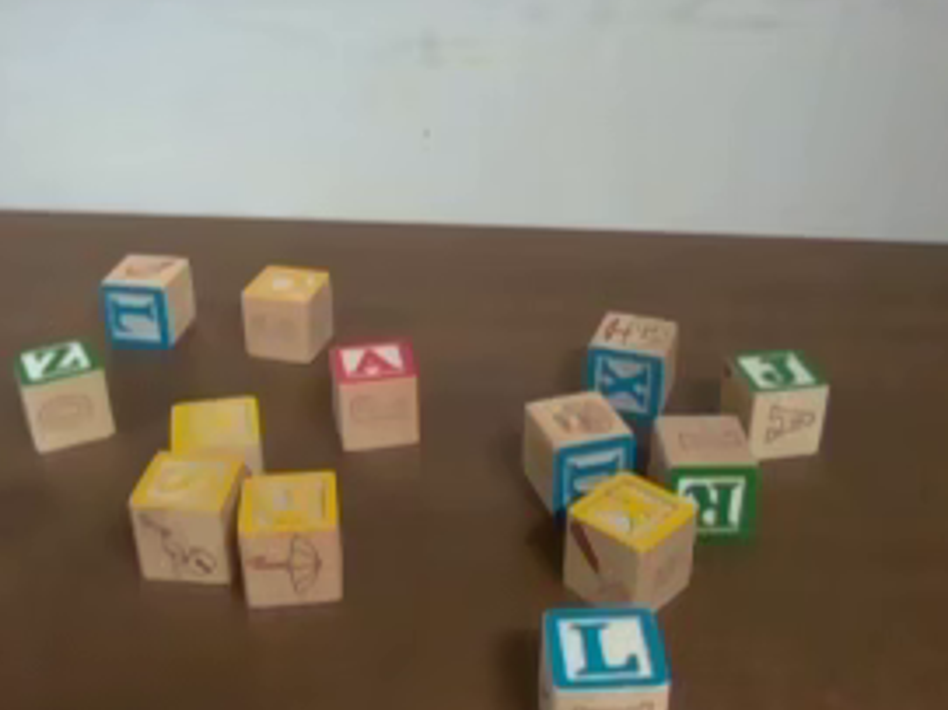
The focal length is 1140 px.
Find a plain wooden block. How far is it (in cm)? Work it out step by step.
Location: (183, 491)
Endpoints: (178, 578), (189, 456)
Span in pixels = sqrt((189 - 178)^2 + (578 - 456)^2) = 122 px
Real span ≈ 4.0 cm
Distance = focal length * real span / span in pixels = 1140 * 4.0 / 122 = 37.4 cm
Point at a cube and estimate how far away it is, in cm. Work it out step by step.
Location: (285, 519)
Endpoints: (285, 477), (293, 603)
Span in pixels = sqrt((293 - 285)^2 + (603 - 477)^2) = 126 px
Real span ≈ 4.0 cm
Distance = focal length * real span / span in pixels = 1140 * 4.0 / 126 = 36.2 cm
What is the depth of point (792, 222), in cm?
61.5
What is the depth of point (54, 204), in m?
0.66
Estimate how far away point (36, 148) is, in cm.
63.9
